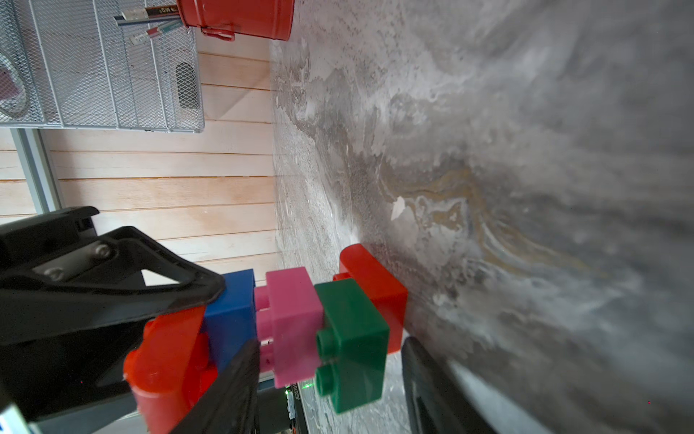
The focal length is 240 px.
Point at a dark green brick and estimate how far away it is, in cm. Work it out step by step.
Position in the image: (352, 345)
Opposite edges: (316, 346), (387, 346)
Size in pixels = 387 - 316 = 71 px
Real size ~ 2.3 cm
Depth = focal length * real size / size in pixels = 240 * 2.3 / 71 = 7.8 cm
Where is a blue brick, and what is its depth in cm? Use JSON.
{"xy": [230, 300], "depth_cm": 10.2}
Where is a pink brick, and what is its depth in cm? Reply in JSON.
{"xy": [293, 319], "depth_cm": 8.2}
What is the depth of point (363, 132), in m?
0.131
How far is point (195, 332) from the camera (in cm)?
9.1
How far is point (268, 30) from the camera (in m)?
0.280
